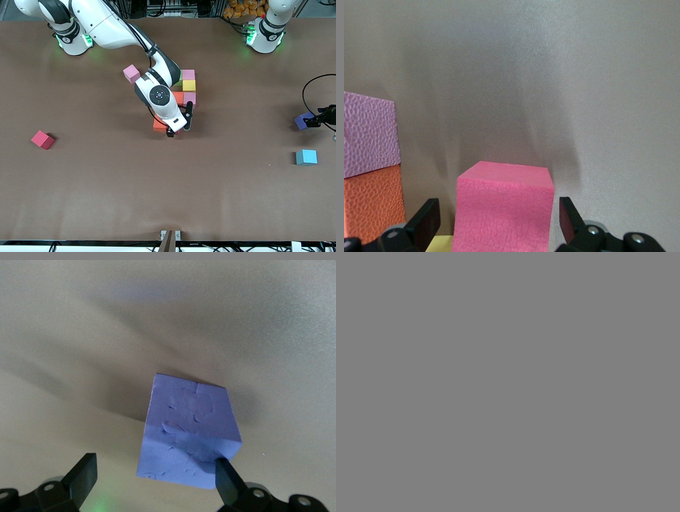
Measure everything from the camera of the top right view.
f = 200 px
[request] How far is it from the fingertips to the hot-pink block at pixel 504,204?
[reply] 0.043 m in a straight line.
